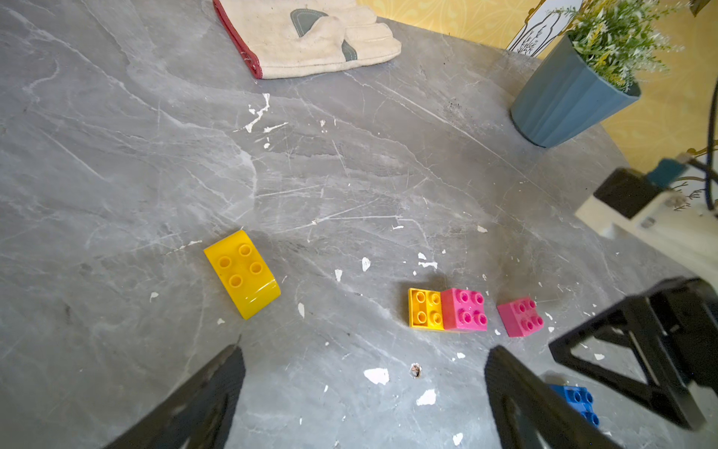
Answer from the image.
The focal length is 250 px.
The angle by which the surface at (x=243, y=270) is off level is 6 deg.
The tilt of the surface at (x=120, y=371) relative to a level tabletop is 0 deg.
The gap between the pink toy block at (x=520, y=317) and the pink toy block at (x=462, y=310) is 54mm.
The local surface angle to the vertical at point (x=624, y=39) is 45 deg.
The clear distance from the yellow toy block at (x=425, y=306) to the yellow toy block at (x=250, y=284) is 115mm.
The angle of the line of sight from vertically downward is 31 deg.
